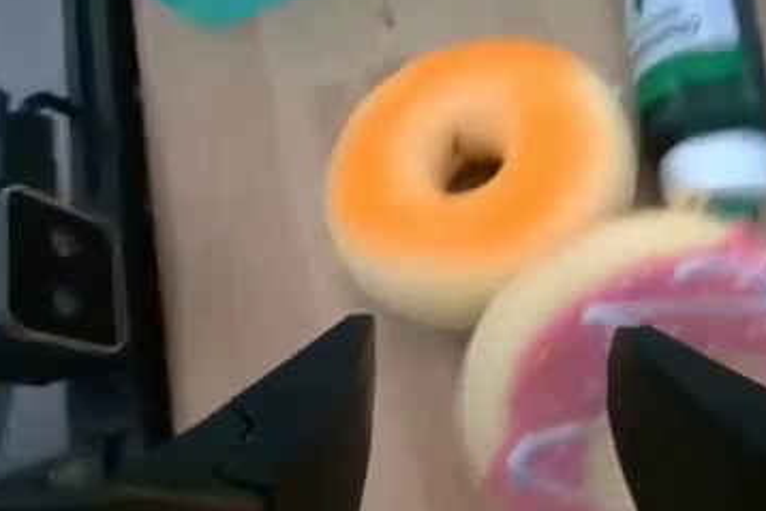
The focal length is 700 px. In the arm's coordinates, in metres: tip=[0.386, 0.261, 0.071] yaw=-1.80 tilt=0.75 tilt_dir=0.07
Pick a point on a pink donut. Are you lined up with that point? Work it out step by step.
Pink donut: at (555, 381)
Going straight down, the gripper lands at: (521, 367)
Gap right in the image ≈ 0.006 m
Gap up in the image ≈ -0.003 m
Image right, in the arm's axes = (cos(yaw), sin(yaw)) = (cos(-1.80), sin(-1.80)) = (-0.227, -0.974)
Image up, in the arm's axes = (-sin(yaw), cos(yaw)) = (0.974, -0.227)
Move = gap right · image right + gap up · image up = 0.006 · (-0.227, -0.974) + (-0.003) · (0.974, -0.227) = (-0.004, -0.005) m
Goal = tip + move = (0.386, 0.261) + (-0.004, -0.005) = (0.382, 0.256) m
Length of the move = √((-0.004)² + (-0.005)²) = 0.006 m
Lined up (within 0.02 m)? 0.006 < 0.02, so yes
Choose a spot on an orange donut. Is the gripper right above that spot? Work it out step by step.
Orange donut: at (478, 178)
Going straight down, the gripper lands at: (521, 367)
Gap right in the image ≈ -0.016 m
Gap up in the image ≈ 0.058 m
Image right, in the arm's axes = (cos(yaw), sin(yaw)) = (cos(-1.80), sin(-1.80)) = (-0.227, -0.974)
Image up, in the arm's axes = (-sin(yaw), cos(yaw)) = (0.974, -0.227)
Move = gap right · image right + gap up · image up = -0.016 · (-0.227, -0.974) + 0.058 · (0.974, -0.227) = (0.060, 0.002) m
Goal = tip + move = (0.386, 0.261) + (0.060, 0.002) = (0.446, 0.263) m
Length of the move = √(0.060² + 0.002²) = 0.060 m
Lined up (within 0.02 m)? 0.060 ≥ 0.02, so no
